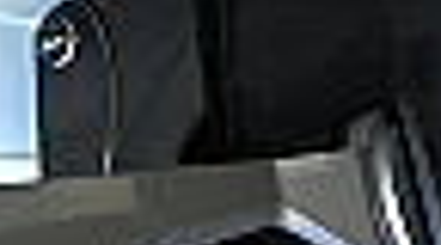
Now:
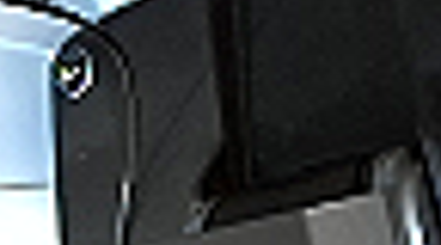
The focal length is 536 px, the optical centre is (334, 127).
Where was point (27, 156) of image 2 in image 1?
[9, 126]
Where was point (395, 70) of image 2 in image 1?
[375, 39]
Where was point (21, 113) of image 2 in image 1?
[4, 85]
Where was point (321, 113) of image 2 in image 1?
[302, 82]
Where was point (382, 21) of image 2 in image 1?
out of view
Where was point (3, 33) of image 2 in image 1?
out of view
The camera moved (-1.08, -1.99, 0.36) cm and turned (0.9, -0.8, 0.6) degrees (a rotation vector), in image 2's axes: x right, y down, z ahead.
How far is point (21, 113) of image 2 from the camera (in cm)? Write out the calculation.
In image 1: (4, 85)
Lens distortion: small
Without the rotation = (4, 85) rotated by (-0.9, 0.8, -0.6) degrees = (14, 97)
Shift in y = 97 − 113 = -16 px
Pixels from centre = 97 − 127 = -30 px
Depth = (focal length × move down − pixels from centre × move ahead) ÷ shift = (536 × (-1.99) − (-30) × 0.36) ÷ (-16) = (-1066.64 − (-10.8)) ÷ (-16) = -1055.84 ÷ (-16) = 66.0 cm
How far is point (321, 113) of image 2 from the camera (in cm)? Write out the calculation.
In image 1: (302, 82)
Lens distortion: small
Without the rotation = (302, 82) rotated by (-0.9, 0.8, -0.6) degrees = (309, 91)
Shift in y = 91 − 113 = -22 px
Pixels from centre = 91 − 127 = -36 px
Depth = (focal length × move down − pixels from centre × move ahead) ÷ shift = (536 × (-1.99) − (-36) × 0.36) ÷ (-22) = (-1066.64 − (-12.96)) ÷ (-22) = -1053.68 ÷ (-22) = 47.9 cm
